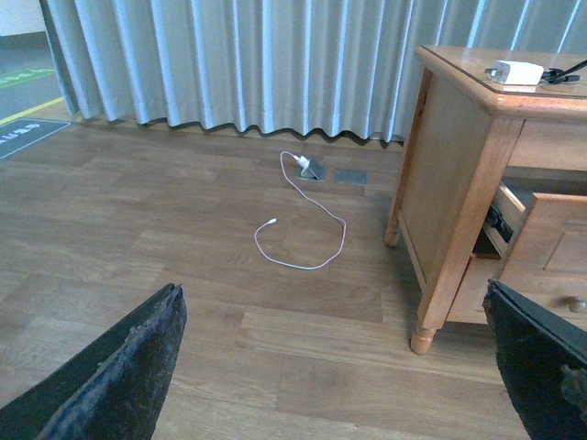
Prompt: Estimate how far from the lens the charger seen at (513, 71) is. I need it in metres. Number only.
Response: 0.446

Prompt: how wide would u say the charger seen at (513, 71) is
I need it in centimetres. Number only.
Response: 2.9

